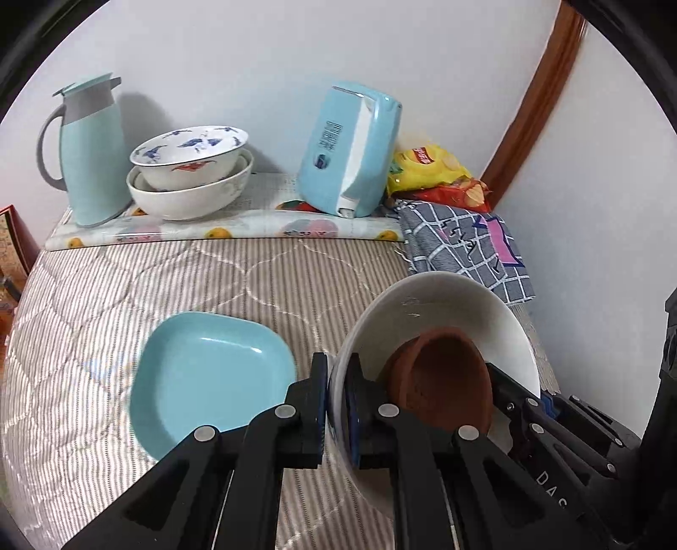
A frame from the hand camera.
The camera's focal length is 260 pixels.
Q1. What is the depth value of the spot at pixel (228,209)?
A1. 35.9 cm

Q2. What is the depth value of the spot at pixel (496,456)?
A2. 5.3 cm

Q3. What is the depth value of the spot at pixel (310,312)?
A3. 29.6 cm

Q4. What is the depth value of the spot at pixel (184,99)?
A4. 29.0 cm

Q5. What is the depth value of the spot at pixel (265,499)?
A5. 4.4 cm

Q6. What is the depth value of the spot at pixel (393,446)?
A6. 6.7 cm

